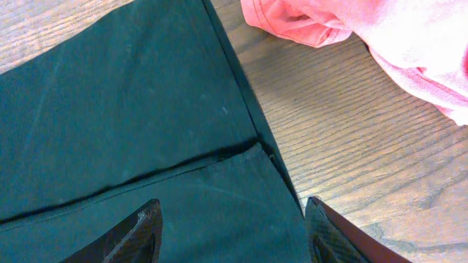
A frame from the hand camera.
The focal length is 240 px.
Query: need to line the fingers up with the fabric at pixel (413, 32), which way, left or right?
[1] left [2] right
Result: 2
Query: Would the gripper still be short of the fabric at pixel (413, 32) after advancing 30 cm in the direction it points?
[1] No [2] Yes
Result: 1
